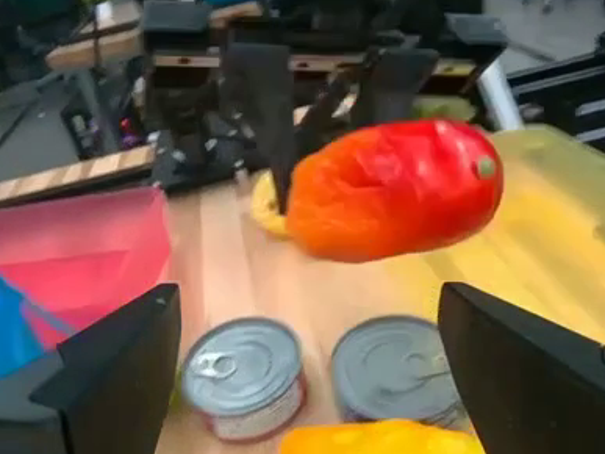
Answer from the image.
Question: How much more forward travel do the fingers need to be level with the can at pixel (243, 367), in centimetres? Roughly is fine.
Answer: I'd say 19 centimetres.

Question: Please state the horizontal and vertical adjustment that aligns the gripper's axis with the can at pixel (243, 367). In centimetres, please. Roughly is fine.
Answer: The gripper should go 3 centimetres left and 16 centimetres down.

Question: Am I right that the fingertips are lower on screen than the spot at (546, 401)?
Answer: No.

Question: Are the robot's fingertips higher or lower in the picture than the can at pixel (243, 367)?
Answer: The robot's fingertips are higher in the picture.

